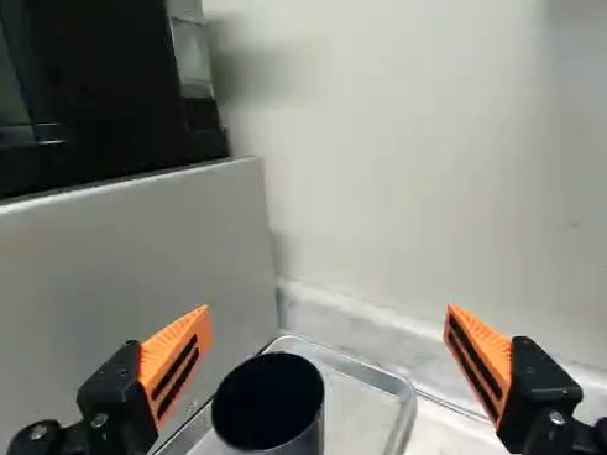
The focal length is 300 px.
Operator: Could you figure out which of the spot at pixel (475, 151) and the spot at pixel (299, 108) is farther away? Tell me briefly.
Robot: I think the spot at pixel (299, 108).
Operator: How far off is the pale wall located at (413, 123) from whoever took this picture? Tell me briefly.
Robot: Close to 13.6 inches.
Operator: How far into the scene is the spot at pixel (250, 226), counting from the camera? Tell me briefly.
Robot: About 15.6 inches from the camera.
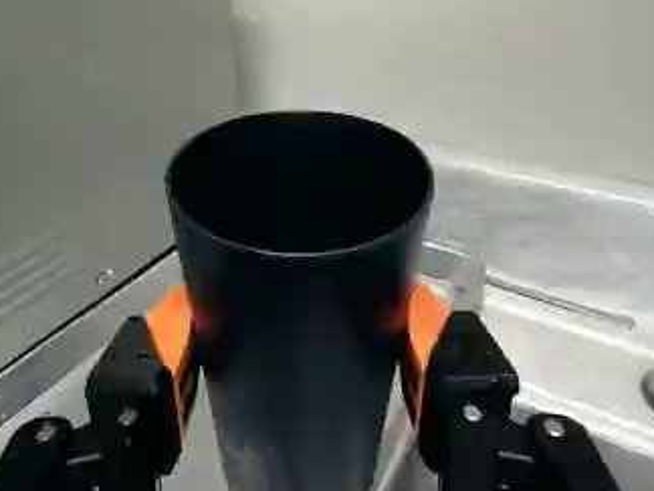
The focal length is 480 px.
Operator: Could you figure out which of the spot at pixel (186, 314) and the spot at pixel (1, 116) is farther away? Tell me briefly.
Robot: I think the spot at pixel (1, 116).
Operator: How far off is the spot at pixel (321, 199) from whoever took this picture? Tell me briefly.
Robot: Close to 6.5 inches.
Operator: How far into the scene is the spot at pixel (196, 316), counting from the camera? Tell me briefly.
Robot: About 5.1 inches from the camera.
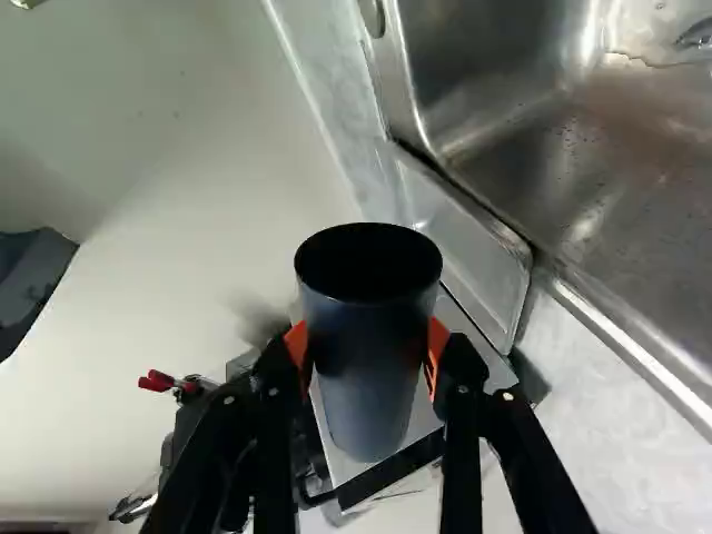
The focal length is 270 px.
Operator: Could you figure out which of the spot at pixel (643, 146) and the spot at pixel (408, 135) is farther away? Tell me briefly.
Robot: I think the spot at pixel (408, 135).
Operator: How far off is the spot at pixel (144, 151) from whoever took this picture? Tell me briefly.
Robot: Close to 14.5 inches.
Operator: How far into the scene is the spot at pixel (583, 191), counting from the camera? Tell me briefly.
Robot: About 9.5 inches from the camera.
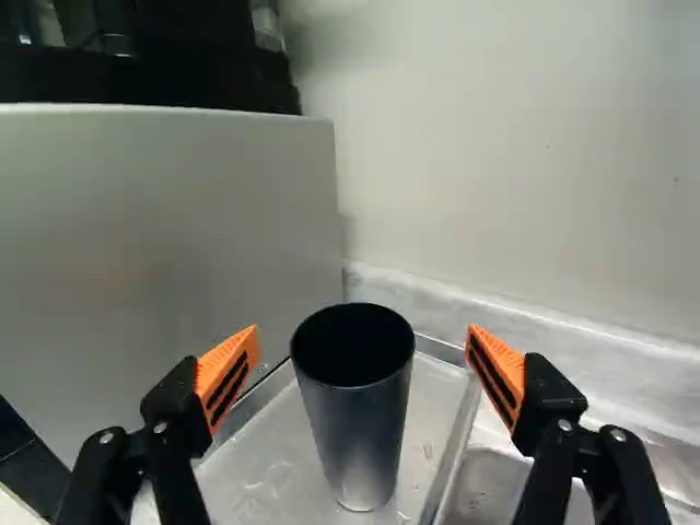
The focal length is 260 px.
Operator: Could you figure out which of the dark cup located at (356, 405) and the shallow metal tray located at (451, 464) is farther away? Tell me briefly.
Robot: I think the shallow metal tray.
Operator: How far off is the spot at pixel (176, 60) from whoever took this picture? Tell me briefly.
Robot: Close to 8.1 inches.
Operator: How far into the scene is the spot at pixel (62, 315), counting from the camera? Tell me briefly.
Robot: About 6.3 inches from the camera.
